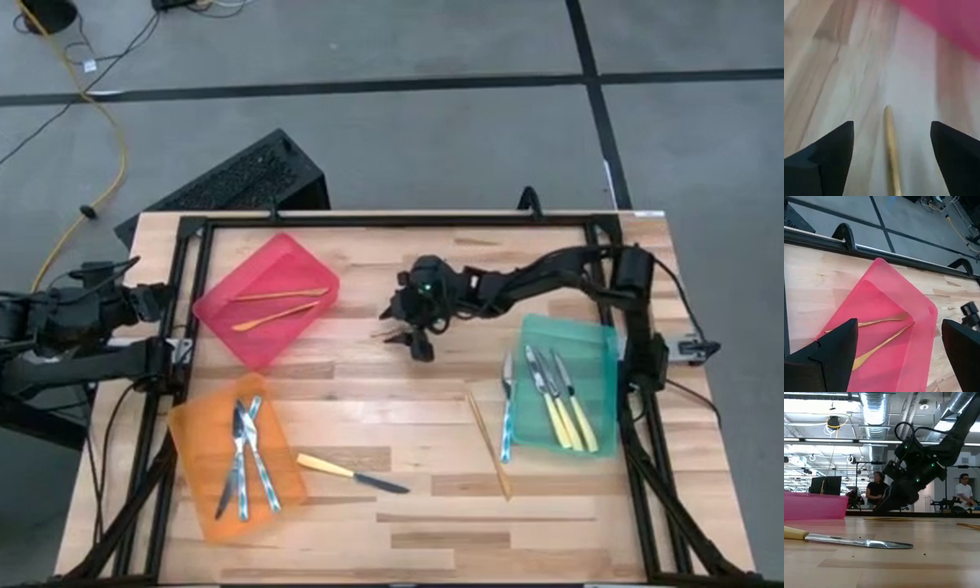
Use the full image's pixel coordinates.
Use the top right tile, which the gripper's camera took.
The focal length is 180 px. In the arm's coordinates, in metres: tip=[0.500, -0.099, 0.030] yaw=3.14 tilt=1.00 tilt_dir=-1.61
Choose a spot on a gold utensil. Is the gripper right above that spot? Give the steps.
Gold utensil: at (891, 152)
Spot straight below the gripper: (889, 145)
Error right in the picture ≈ 0.002 m
Error up in the picture ≈ -0.005 m
Picture right, in the arm's axes = (cos(yaw), sin(yaw)) = (cos(3.14), sin(3.14)) = (-1.000, 0.002)
Picture up, in the arm's axes = (-sin(yaw), cos(yaw)) = (-0.002, -1.000)
Move = error right × picture right + error up × picture up = 0.002 × (-1.000, 0.002) + (-0.005) × (-0.002, -1.000) = (-0.002, 0.005) m
New position = tip + move = (0.500, -0.099) + (-0.002, 0.005) = (0.498, -0.094) m
Distance to move = √((-0.002)² + 0.005²) = 0.005 m
Lined up (within 0.02 m)? 0.005 < 0.02, so yes
